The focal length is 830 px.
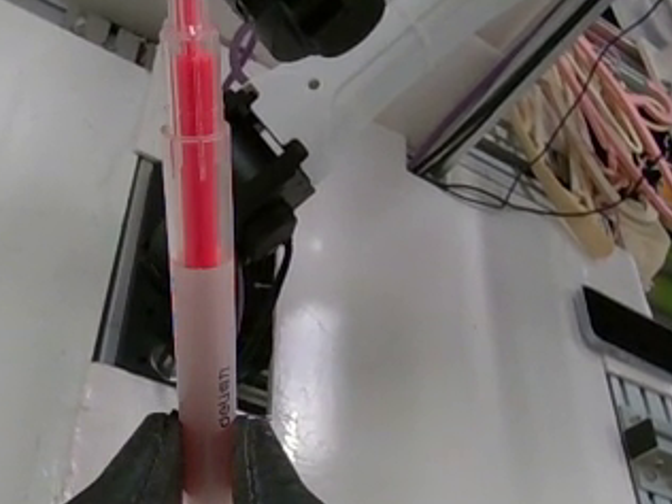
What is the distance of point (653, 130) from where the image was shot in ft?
3.824

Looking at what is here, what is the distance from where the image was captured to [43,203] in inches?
22.23

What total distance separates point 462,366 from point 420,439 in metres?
0.104

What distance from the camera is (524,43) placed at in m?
0.790

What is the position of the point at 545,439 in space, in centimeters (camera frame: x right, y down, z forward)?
(17.7, 16.0, 71.9)

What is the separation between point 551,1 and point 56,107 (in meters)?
0.435

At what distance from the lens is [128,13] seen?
0.770 m

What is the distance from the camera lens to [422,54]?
493 millimetres

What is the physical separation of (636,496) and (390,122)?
42.7cm

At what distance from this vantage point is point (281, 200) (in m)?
0.505

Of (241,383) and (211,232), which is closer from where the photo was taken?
(211,232)

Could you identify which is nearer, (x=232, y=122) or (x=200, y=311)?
(x=200, y=311)

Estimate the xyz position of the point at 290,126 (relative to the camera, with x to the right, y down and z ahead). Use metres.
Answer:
(-0.028, -0.072, 0.493)

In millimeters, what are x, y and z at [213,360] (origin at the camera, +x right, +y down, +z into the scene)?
(-19, 17, 129)

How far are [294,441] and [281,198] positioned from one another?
0.558 ft

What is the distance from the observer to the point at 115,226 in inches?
23.29

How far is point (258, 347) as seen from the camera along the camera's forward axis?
589mm

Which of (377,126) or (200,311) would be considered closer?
(200,311)

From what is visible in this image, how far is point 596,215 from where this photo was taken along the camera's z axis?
38.24 inches

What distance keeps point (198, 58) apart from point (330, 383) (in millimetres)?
516

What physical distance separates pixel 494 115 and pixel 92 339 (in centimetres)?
47.5

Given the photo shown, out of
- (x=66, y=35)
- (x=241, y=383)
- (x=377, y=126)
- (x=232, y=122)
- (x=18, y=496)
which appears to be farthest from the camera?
(x=377, y=126)

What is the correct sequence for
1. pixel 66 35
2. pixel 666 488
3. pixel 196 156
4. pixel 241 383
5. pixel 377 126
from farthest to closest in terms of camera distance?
pixel 377 126 > pixel 666 488 > pixel 66 35 > pixel 241 383 > pixel 196 156
